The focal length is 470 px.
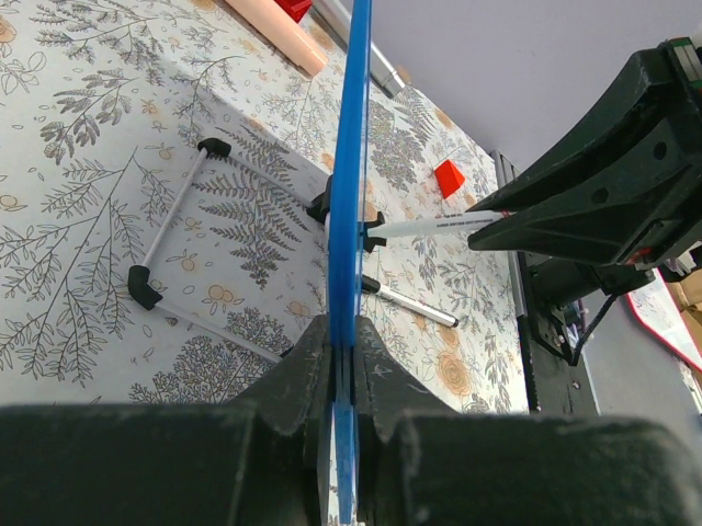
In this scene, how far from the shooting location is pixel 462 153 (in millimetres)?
714

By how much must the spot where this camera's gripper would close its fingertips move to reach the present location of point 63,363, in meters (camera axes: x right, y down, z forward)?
(-0.131, 0.026, 0.067)

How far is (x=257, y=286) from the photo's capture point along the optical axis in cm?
31.7

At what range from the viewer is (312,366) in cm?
9.9

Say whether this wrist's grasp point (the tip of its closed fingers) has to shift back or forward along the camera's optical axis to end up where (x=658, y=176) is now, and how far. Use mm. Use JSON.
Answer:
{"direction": "forward", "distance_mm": 40}

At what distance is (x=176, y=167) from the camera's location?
1.069 feet

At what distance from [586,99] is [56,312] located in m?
0.80

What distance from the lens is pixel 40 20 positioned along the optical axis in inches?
12.35

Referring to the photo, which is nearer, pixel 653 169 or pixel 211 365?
pixel 653 169

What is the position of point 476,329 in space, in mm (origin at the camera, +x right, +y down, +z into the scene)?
(126, 67, 475)

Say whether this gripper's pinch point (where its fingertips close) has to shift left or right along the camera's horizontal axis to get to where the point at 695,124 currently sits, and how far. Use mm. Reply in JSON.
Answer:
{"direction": "right", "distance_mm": 136}

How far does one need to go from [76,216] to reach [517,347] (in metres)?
0.43

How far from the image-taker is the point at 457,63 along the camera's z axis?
0.74 metres

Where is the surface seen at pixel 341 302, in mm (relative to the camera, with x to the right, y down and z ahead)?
(-2, 9, 103)

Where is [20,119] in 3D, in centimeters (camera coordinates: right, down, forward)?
(-18.8, -8.1, 26.5)

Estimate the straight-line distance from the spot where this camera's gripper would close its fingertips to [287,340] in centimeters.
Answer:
16.8

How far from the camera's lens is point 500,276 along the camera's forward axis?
22.77 inches

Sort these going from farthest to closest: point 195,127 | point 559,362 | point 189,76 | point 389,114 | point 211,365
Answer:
point 389,114 > point 559,362 > point 189,76 > point 195,127 > point 211,365

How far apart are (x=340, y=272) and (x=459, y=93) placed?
75.1cm

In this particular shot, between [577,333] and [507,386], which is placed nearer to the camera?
[507,386]

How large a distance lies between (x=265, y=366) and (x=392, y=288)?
15.1cm

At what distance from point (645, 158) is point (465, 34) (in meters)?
0.60

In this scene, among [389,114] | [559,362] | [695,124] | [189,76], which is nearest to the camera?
[695,124]

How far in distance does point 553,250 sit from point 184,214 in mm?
228

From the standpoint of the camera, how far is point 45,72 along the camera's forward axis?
294mm

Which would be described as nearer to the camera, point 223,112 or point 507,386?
point 223,112

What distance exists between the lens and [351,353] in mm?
111
